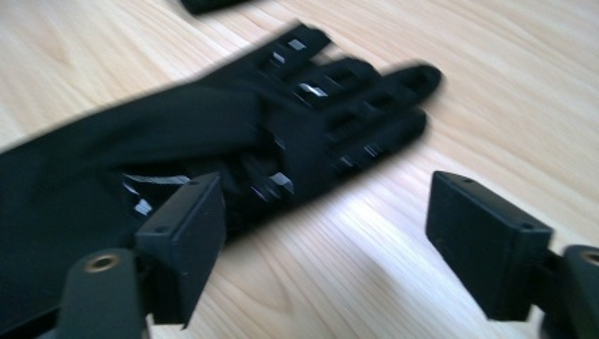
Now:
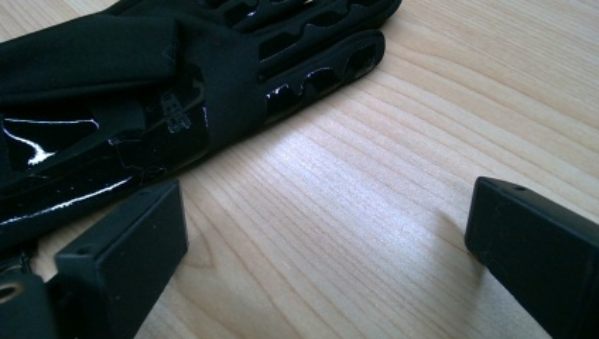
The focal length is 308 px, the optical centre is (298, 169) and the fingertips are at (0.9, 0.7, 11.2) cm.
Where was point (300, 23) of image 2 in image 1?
[358, 101]
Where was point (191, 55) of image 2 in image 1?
[270, 126]
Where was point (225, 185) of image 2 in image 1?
[297, 239]
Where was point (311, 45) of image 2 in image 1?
[368, 123]
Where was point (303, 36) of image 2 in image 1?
[360, 113]
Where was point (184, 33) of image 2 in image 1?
[265, 105]
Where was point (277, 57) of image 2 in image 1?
[340, 131]
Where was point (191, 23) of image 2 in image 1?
[269, 97]
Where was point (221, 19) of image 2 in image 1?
[293, 95]
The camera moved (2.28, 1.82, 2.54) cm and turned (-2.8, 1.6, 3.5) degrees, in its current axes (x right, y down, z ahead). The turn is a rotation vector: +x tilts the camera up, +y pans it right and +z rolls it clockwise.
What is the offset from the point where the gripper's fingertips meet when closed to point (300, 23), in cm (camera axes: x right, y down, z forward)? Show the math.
In image 1: (358, 101)
Lens distortion: small
With the camera's turn undone = (358, 101) rotated by (2.8, -1.6, -3.5) degrees = (345, 82)
Disparity in y = 82 - 23 = 59 px
Pixels from centre = 82 - 169 = -87 px
Depth = (focal length * move down - pixels from centre * move ahead) / disparity = (308 * 1.82 - (-87) * 2.54) / 59 = (560.56 - (-220.98)) / 59 = 781.54 / 59 = 13.2 cm
Right of the camera = (x - centre x) * depth / focal length = (300 - 298) * 13.2 / 308 = 0.1 cm
Down from the camera = (y - centre y) * depth / focal length = (23 - 169) * 13.2 / 308 = -6.3 cm
From the fingertips = (right, down, depth) - fingertips = (0.1, -6.3, 13.2) - (0.9, 0.7, 11.2) = (-0.8, -7.0, 2.0) cm
Would closing now pinch that exact spot? no
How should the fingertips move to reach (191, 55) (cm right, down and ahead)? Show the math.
In image 1: (270, 126)
Lens distortion: small
With the camera's turn undone = (270, 126) rotated by (2.8, -1.6, -3.5) degrees = (258, 112)
Disparity in x = 258 - 191 = 67 px
Pixels from centre = 258 - 298 = -40 px
Depth = (focal length * move right - pixels from centre * move ahead) / disparity = (308 * 2.28 - (-40) * 2.54) / 67 = (702.24 - (-101.6)) / 67 = 803.84 / 67 = 12.0 cm
Right of the camera = (x - centre x) * depth / focal length = (191 - 298) * 12.0 / 308 = -4.2 cm
Down from the camera = (y - centre y) * depth / focal length = (55 - 169) * 12.0 / 308 = -4.4 cm
From the fingertips = (right, down, depth) - fingertips = (-4.2, -4.4, 12.0) - (0.9, 0.7, 11.2) = (-5.1, -5.1, 0.8) cm
Would closing now pinch that exact spot? no
